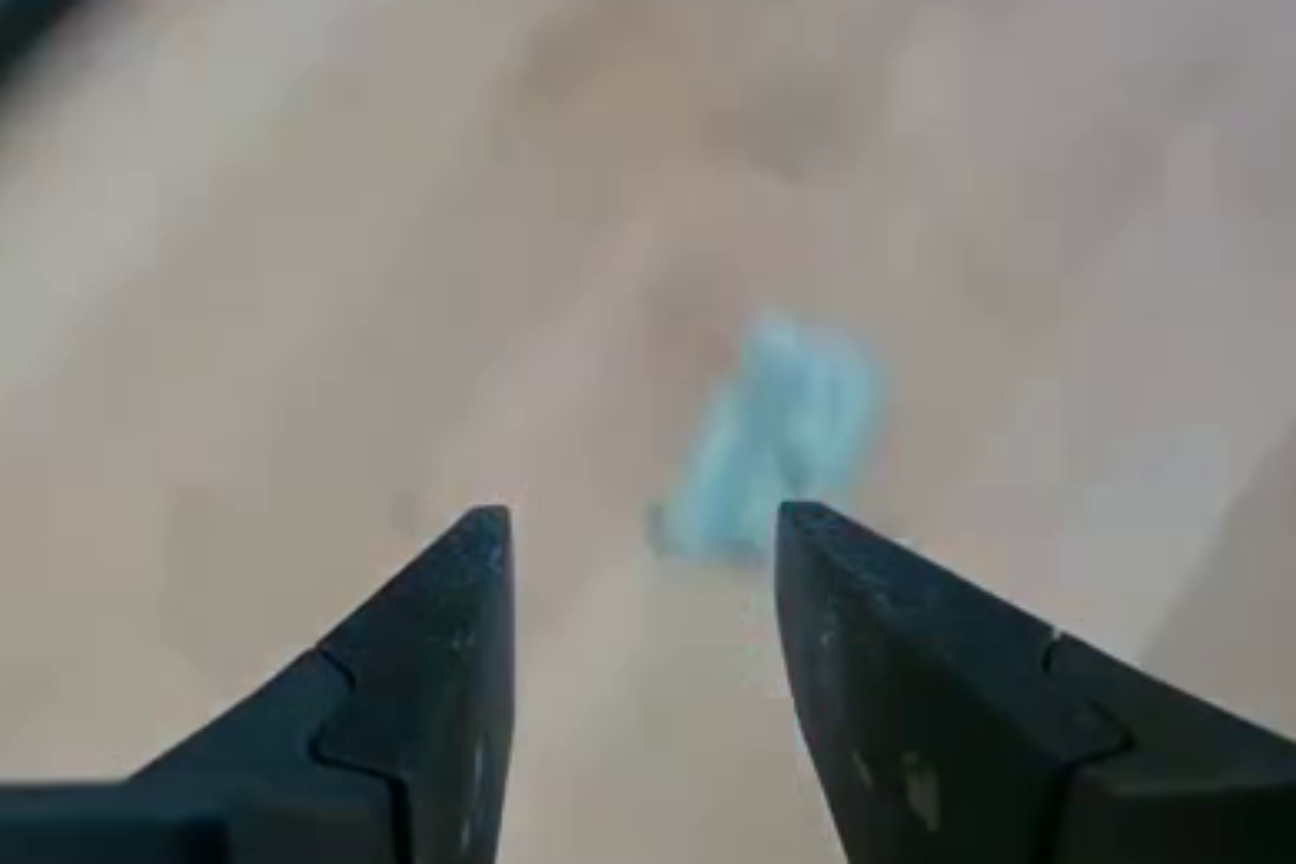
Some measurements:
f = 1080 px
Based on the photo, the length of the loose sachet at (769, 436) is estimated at 2 inches.
